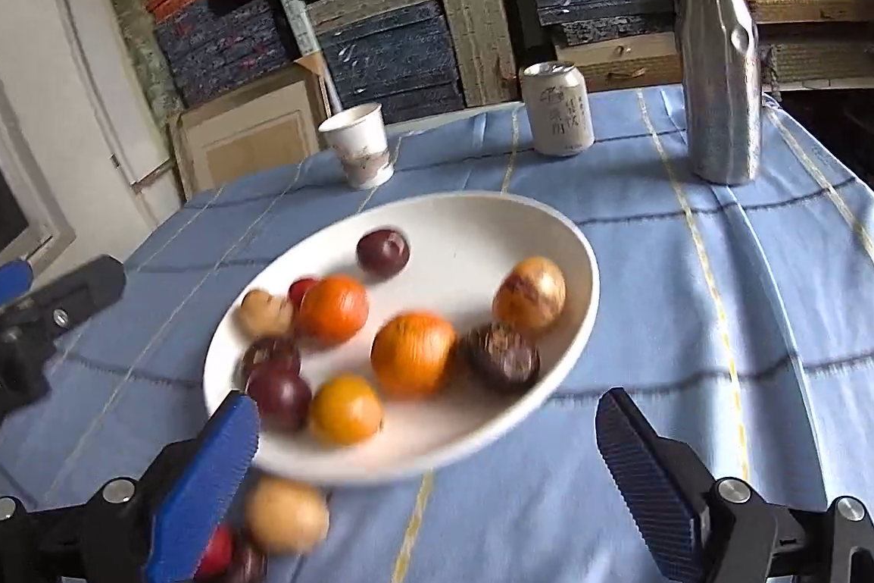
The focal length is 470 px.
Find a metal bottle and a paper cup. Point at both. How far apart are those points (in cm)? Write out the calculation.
Metal bottle: at (719, 55), depth ≈ 28.4 cm
Paper cup: at (357, 144), depth ≈ 50.0 cm
Offset in the image plane ≈ 30.6 cm
Depth offset = 50.0 - 28.4 = 21.6 cm
Straight-line distance = √(offset in the image plane² + depth offset²) = √(30.6² + 21.6²) = 37.5 cm
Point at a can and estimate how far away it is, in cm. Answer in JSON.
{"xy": [556, 108], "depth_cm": 42.4}
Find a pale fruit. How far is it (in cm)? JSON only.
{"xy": [285, 514], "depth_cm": 18.7}
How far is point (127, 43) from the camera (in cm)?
127.8
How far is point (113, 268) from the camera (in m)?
0.15
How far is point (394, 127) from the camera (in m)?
1.43
